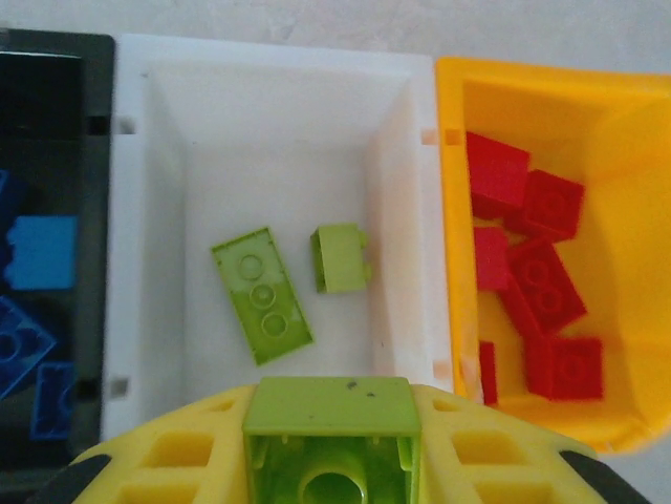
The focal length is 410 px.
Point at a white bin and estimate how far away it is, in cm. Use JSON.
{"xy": [241, 137], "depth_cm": 21.6}
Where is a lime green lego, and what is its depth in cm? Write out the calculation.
Position in the image: (250, 265)
Edge pixels: (239, 237), (286, 353)
Span in the image = sqrt((286 - 239)**2 + (353 - 237)**2) = 125 px
Physical span ~ 6.4 cm
Distance = focal length * physical span / span in the image = 410 * 6.4 / 125 = 21.0 cm
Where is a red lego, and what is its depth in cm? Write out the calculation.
Position in the image: (497, 165)
Edge pixels: (498, 142), (498, 216)
Span in the image = 216 - 142 = 74 px
Physical span ~ 3.9 cm
Distance = focal length * physical span / span in the image = 410 * 3.9 / 74 = 21.6 cm
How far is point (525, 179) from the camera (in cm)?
21.8
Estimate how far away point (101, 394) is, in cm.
13.2
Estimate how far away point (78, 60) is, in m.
0.146
